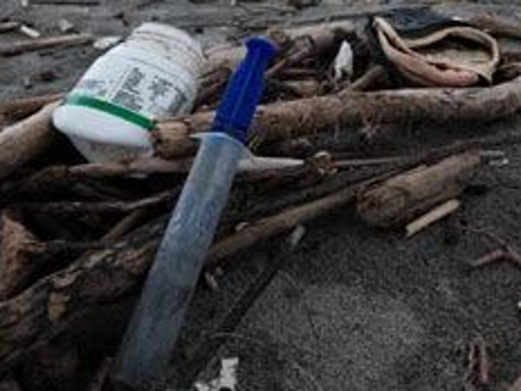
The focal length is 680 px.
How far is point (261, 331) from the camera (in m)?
0.394
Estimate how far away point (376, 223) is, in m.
0.452
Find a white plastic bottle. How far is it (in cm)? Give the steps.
Location: (131, 93)
Edge pixels: (75, 144), (194, 39)
Size in pixels = sqrt((194 - 75)^2 + (144 - 39)^2) = 159 px
Physical size ≈ 10.3 cm
Depth = focal length * physical size / size in pixels = 680 * 10.3 / 159 = 44.1 cm
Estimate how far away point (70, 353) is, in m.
0.345
